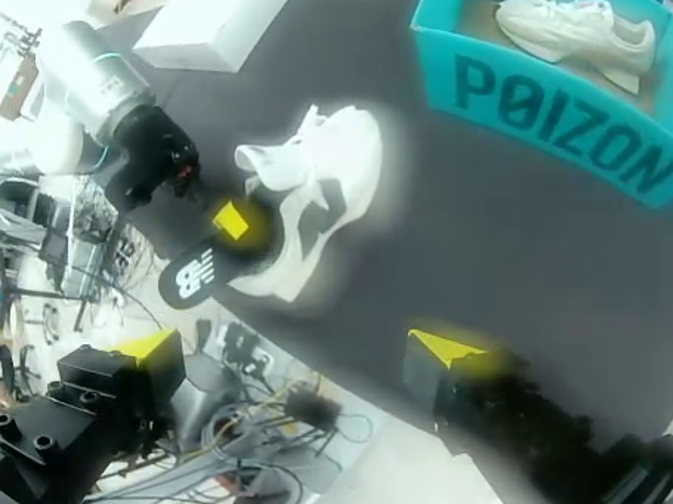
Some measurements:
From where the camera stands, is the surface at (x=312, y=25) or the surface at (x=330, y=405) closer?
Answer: surface at (x=312, y=25)
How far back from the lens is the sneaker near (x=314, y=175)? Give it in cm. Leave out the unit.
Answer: 35.2
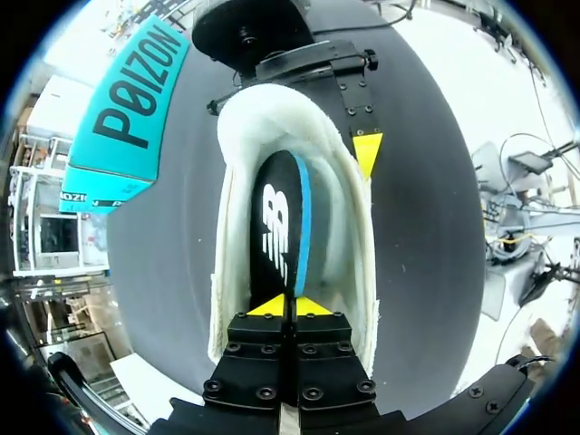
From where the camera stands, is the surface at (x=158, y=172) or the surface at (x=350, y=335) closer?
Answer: surface at (x=350, y=335)
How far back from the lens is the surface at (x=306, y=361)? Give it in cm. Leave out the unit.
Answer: 6.1
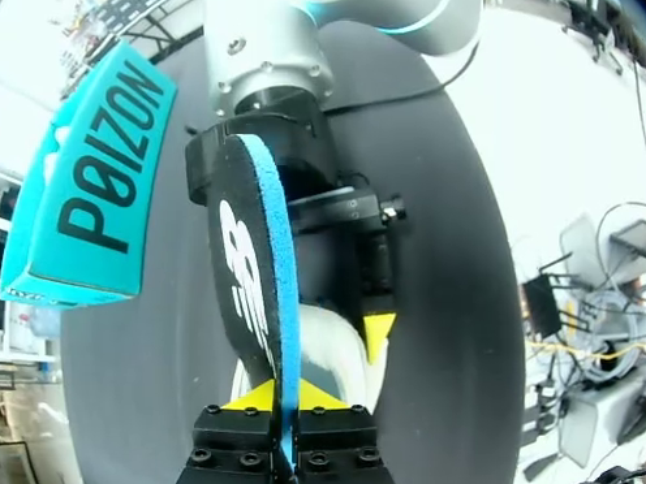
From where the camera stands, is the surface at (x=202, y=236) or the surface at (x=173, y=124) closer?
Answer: surface at (x=202, y=236)
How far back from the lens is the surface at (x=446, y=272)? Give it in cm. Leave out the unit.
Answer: 20.6
